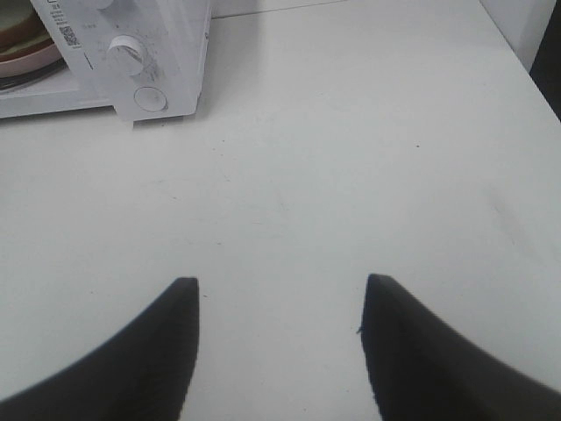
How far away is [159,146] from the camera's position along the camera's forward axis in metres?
0.52

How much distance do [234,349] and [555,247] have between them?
28.6 centimetres

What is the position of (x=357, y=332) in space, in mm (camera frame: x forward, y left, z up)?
(354, -62, -111)

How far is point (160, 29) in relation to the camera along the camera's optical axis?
0.44 meters

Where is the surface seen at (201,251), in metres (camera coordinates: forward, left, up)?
(0.421, 0.076, -0.055)

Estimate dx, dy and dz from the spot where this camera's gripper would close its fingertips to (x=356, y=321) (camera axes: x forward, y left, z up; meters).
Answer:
(0.239, -0.062, -0.073)

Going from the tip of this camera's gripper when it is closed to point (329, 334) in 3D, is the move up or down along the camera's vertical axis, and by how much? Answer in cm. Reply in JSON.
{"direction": "down", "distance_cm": 8.2}

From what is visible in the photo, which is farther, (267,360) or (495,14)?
(495,14)

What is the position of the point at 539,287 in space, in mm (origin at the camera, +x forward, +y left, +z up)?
(361, -211, -76)

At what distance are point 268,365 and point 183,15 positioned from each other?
1.280ft

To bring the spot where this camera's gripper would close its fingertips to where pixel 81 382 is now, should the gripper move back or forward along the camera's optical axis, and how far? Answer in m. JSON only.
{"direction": "back", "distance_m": 0.051}

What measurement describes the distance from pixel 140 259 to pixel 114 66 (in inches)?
7.84

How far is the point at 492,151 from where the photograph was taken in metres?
0.46

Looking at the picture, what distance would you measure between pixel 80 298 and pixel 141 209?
10.6cm

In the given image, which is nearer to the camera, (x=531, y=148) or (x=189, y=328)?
(x=189, y=328)

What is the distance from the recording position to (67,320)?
39.2 centimetres

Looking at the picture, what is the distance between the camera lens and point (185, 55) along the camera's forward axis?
0.50 meters

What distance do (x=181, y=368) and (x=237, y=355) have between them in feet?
0.88

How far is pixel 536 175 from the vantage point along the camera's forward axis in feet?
1.42

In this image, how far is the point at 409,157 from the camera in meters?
0.47

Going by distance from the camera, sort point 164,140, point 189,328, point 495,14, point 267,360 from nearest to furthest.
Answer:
point 189,328 < point 267,360 < point 164,140 < point 495,14

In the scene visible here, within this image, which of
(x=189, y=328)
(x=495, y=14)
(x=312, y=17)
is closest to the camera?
(x=189, y=328)

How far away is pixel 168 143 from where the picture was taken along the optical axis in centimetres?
52.5

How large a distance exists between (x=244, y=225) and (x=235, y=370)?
13.8cm

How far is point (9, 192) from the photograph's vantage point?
50.4 centimetres

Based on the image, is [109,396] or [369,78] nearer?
[109,396]

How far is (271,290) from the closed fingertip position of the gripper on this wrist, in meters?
0.27
